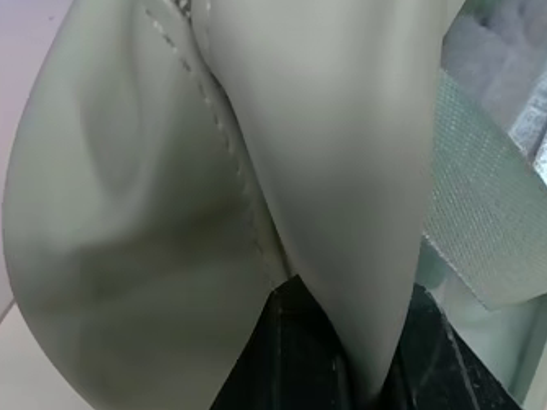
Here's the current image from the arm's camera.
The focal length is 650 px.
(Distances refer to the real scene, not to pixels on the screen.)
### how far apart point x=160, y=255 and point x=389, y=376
About 4 cm.

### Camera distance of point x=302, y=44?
About 7 cm.

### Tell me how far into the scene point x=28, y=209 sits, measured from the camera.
About 10 cm.

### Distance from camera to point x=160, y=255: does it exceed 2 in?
Yes.

